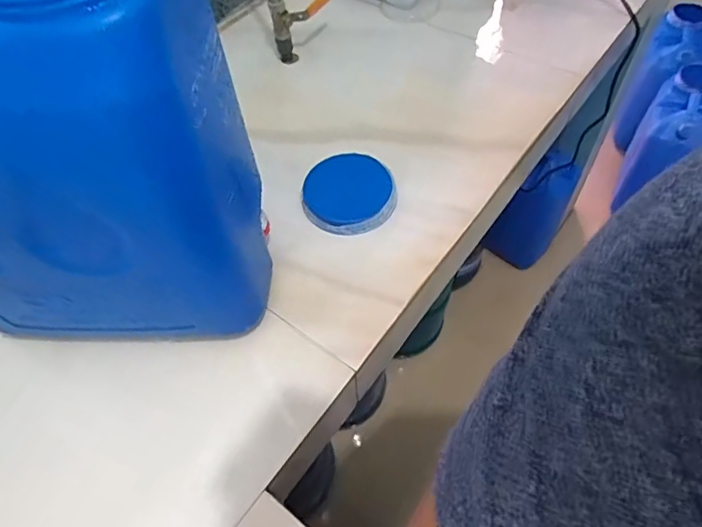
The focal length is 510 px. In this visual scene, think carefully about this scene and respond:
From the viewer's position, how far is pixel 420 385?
4.693ft

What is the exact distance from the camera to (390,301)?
1.905 feet

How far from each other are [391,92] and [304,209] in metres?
0.276

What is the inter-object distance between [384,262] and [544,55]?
0.492 m

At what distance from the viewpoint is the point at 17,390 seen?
0.566 m

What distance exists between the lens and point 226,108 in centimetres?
41.0

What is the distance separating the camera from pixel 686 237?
15.9 cm

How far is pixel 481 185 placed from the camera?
0.674 m

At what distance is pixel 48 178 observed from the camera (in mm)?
343

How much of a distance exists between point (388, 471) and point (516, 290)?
67.3 centimetres

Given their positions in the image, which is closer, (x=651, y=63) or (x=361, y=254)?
(x=361, y=254)

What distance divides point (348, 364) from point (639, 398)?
406 millimetres

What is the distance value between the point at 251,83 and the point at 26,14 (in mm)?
574

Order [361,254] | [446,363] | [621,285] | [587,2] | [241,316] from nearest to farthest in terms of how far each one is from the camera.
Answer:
[621,285], [241,316], [361,254], [587,2], [446,363]

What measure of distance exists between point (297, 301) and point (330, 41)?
506mm

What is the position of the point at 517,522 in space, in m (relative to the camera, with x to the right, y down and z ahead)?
(0.063, 0.097, 0.195)

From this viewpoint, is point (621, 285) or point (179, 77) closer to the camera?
point (621, 285)

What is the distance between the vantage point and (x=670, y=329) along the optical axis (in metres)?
0.156

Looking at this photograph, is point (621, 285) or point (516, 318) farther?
point (516, 318)

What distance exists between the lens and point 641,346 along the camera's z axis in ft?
0.530

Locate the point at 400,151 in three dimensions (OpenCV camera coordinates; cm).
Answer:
(6.8, -15.5, 69.4)

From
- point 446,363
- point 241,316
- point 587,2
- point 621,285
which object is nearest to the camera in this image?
point 621,285

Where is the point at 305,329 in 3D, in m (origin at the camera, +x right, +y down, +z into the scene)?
(-0.052, 0.074, 0.576)
